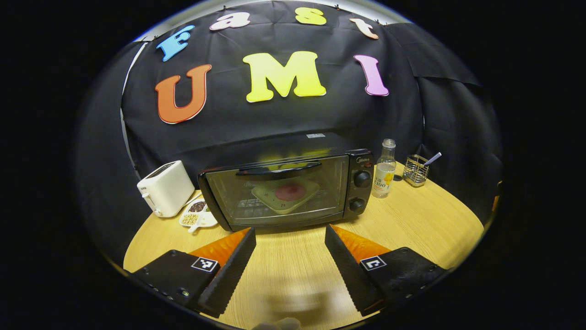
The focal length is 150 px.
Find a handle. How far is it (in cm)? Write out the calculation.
Position in the image: (259, 173)
Edges: (243, 176), (318, 166)
Apparent span = sqrt((318 - 243)**2 + (176 - 166)**2) = 76 px
Physical span ~ 11.6 cm
Depth = focal length * physical span / apparent span = 150 * 11.6 / 76 = 22.9 cm
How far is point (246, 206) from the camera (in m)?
0.257
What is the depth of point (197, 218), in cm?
32.8
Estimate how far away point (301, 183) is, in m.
0.243
